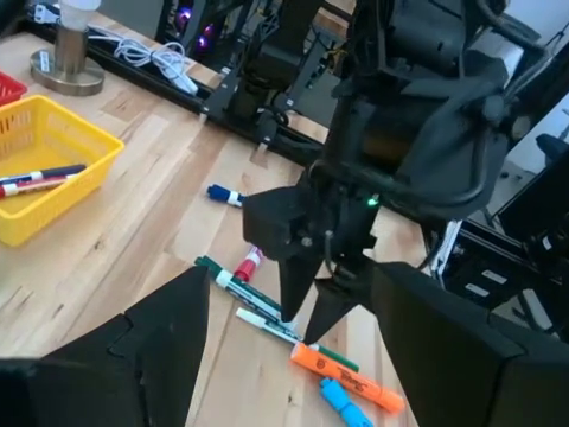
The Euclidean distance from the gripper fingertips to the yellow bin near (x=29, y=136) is 16.6 inches.
